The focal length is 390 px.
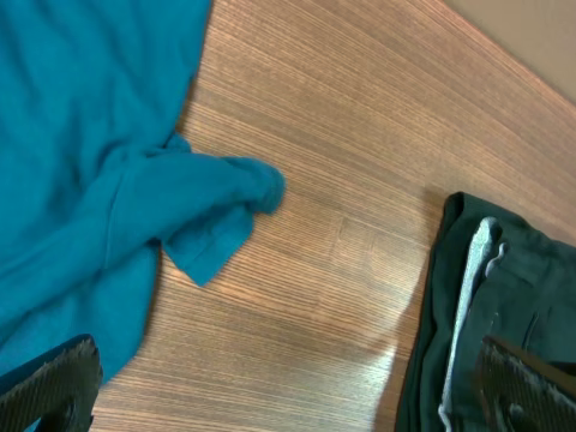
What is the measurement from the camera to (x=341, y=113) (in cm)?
36.2

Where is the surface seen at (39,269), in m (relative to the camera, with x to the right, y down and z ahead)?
(-0.142, 0.030, 0.221)

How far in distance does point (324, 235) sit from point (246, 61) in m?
0.162

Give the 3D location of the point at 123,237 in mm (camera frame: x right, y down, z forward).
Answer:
(-99, 13, 233)

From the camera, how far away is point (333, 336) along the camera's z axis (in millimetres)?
330

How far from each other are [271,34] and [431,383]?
1.128 ft

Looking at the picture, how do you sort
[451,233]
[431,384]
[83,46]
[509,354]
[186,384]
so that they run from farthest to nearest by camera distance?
[451,233] → [431,384] → [186,384] → [83,46] → [509,354]

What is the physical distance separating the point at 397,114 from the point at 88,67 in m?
0.276

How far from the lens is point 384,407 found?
0.342 metres

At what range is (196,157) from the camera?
26.4 centimetres

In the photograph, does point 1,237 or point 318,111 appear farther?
point 318,111

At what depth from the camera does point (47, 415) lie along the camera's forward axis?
0.079 meters

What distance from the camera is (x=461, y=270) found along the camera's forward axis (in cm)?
37.6

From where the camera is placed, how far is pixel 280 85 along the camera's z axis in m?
0.339

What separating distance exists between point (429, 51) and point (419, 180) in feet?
0.482

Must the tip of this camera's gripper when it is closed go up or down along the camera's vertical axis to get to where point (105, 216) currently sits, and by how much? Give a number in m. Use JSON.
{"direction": "up", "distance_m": 0.034}

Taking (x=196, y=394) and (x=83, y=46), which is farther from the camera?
(x=196, y=394)

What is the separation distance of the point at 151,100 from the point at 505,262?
341 mm

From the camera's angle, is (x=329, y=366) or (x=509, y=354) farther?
(x=329, y=366)

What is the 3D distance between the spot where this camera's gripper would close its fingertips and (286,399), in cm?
23.8

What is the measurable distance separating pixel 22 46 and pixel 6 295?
0.151 meters

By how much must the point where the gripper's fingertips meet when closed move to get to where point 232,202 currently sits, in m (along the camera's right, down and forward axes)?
(-0.038, -0.043, 0.174)

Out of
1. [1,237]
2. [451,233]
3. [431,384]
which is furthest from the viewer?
[451,233]

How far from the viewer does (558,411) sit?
0.067 meters

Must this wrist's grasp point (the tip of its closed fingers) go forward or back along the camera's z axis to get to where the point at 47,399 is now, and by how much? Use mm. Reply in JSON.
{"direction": "back", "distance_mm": 20}

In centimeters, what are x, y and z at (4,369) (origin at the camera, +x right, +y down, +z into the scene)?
(-16.8, 9.1, 22.9)

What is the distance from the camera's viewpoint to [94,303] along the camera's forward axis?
247 mm
